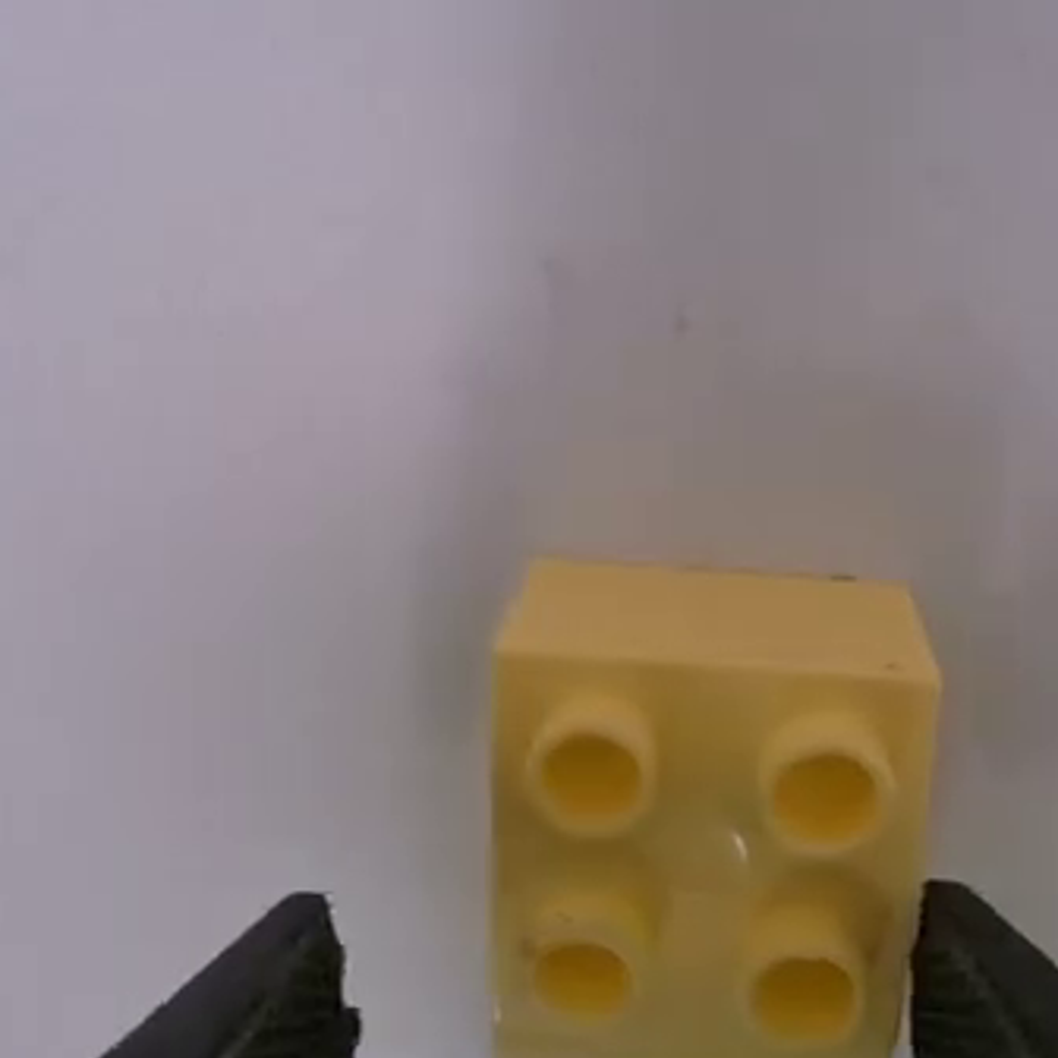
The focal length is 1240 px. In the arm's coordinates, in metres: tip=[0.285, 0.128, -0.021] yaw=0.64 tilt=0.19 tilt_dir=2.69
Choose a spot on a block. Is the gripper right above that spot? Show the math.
Block: pixel (713, 735)
Spot straight below the gripper: (630, 958)
Error right in the picture ≈ 0.006 m
Error up in the picture ≈ 0.020 m
Picture right, in the arm's axes = (cos(yaw), sin(yaw)) = (cos(0.64), sin(0.64)) = (0.802, 0.597)
Picture up, in the arm's axes = (-sin(yaw), cos(yaw)) = (-0.597, 0.802)
Move = error right · picture right + error up · picture up = 0.006 · (0.802, 0.597) + 0.020 · (-0.597, 0.802) = (-0.007, 0.020) m
New position = tip + move = (0.285, 0.128) + (-0.007, 0.020) = (0.278, 0.148) m
Length of the move = √((-0.007)² + 0.020²) = 0.021 m
Lined up (within 0.02 m)? 0.021 ≥ 0.02, so no
